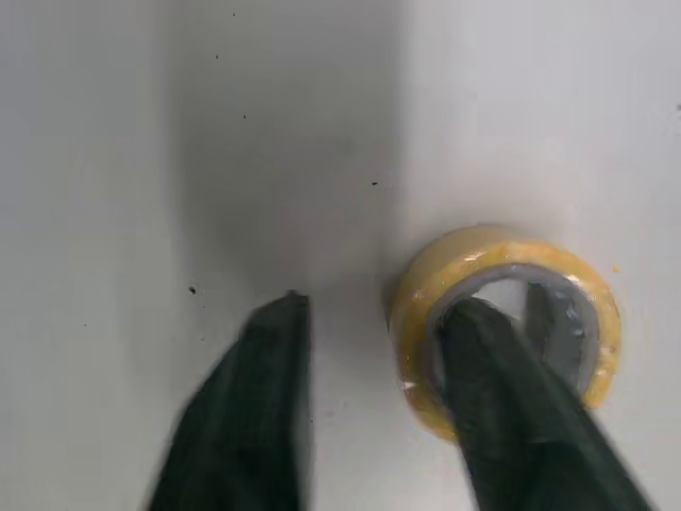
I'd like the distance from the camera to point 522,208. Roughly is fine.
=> 9 centimeters.
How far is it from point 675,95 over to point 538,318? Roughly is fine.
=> 5 centimeters.
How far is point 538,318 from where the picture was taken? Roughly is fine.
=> 10 centimeters.
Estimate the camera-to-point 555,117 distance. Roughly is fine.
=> 9 centimeters.
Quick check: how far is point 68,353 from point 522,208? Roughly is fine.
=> 11 centimeters.
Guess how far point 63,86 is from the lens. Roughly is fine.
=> 9 centimeters.
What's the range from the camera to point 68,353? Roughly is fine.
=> 10 centimeters.
